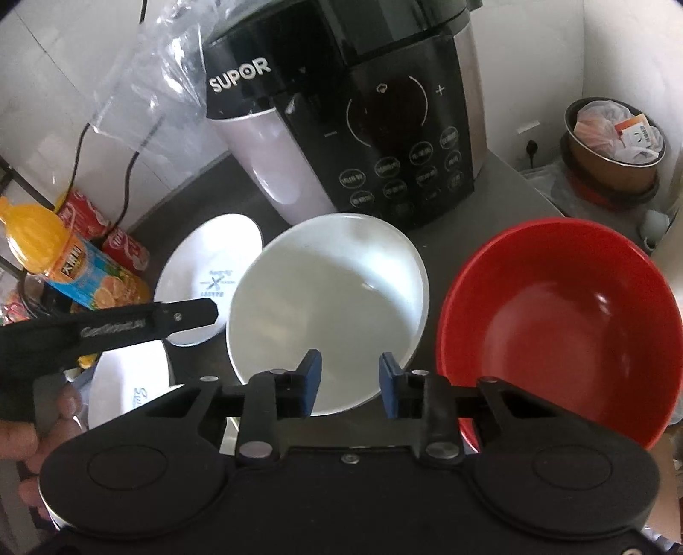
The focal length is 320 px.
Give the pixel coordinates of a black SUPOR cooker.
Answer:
[384,107]

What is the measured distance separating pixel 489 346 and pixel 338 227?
14.6 centimetres

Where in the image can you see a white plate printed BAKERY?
[205, 273]

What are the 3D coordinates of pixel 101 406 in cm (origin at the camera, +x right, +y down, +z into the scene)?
(-35.3, 18.3, 31.8)

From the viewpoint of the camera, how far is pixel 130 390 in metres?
0.337

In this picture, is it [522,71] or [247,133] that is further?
[522,71]

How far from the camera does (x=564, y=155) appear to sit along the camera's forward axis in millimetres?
517

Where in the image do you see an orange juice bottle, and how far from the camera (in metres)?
(77, 265), 0.293 metres

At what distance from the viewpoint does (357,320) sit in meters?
0.276

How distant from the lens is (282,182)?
24.9cm

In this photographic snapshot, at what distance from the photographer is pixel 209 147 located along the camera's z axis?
43.4 centimetres

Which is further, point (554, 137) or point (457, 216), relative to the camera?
point (554, 137)

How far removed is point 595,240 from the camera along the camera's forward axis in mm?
169

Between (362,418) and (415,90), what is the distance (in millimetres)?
243

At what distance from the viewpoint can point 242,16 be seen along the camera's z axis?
0.394 feet

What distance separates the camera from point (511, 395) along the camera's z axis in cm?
7.4

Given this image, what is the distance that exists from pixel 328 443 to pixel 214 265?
0.869ft

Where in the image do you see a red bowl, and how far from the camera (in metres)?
[564,325], 0.194 metres

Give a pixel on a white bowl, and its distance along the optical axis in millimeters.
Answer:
(329, 308), 281 millimeters

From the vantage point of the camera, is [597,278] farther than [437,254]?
No

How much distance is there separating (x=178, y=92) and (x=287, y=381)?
6.53 inches

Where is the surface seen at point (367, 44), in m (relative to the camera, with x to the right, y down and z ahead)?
(0.010, -0.129, 0.140)
